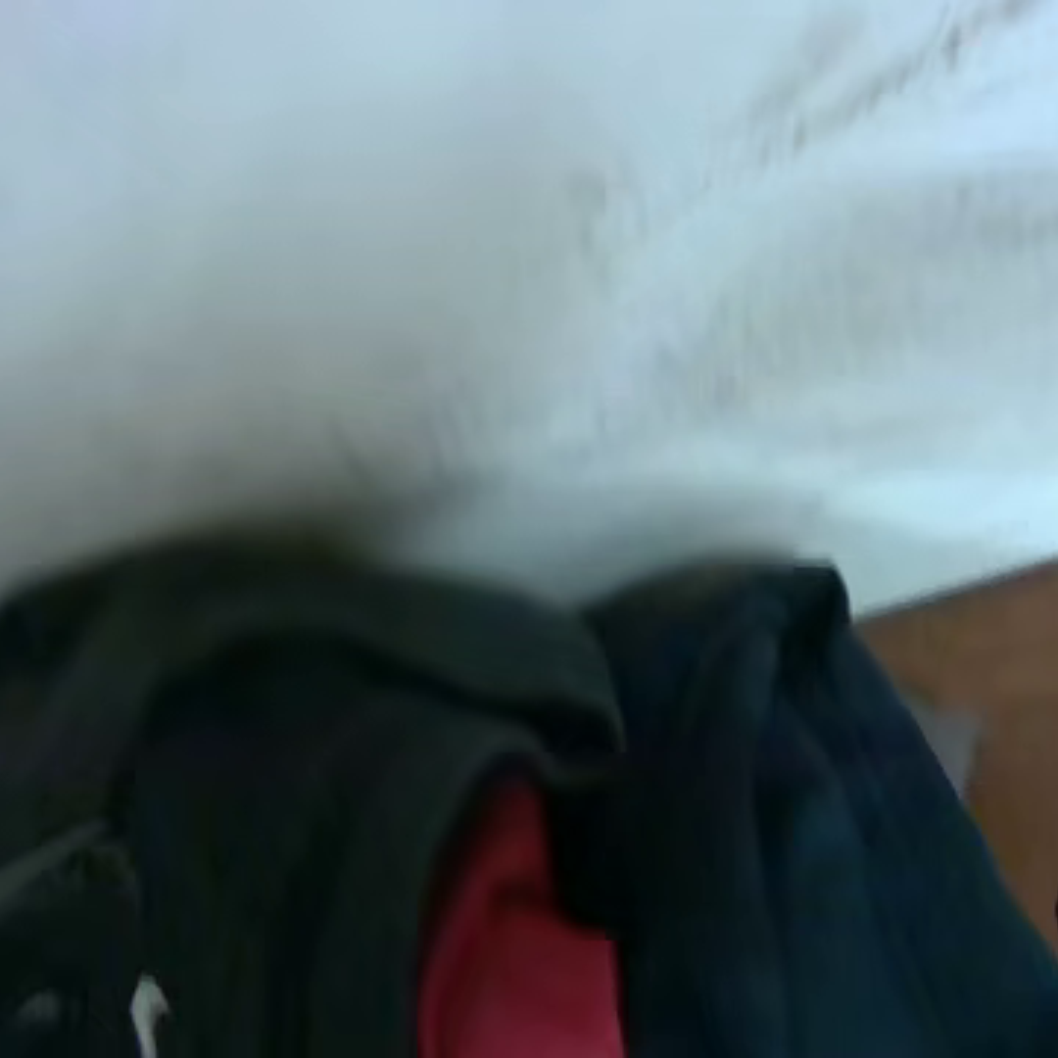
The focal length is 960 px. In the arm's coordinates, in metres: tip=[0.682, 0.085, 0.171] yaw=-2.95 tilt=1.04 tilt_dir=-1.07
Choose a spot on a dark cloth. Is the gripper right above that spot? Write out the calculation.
Dark cloth: at (777, 865)
Where the gripper would land: (846, 954)
Error right in the image ≈ -0.009 m
Error up in the image ≈ 0.015 m
Image right, in the arm's axes = (cos(yaw), sin(yaw)) = (cos(-2.95), sin(-2.95)) = (-0.982, -0.190)
Image up, in the arm's axes = (-sin(yaw), cos(yaw)) = (0.190, -0.982)
Move = error right × image right + error up × image up = -0.009 × (-0.982, -0.190) + 0.015 × (0.190, -0.982) = (0.012, -0.013) m
Goal = tip + move = (0.682, 0.085) + (0.012, -0.013) = (0.694, 0.072) m
Length of the move = √(0.012² + (-0.013)²) = 0.018 m
Lined up (within 0.02 m)? 0.018 < 0.02, so yes
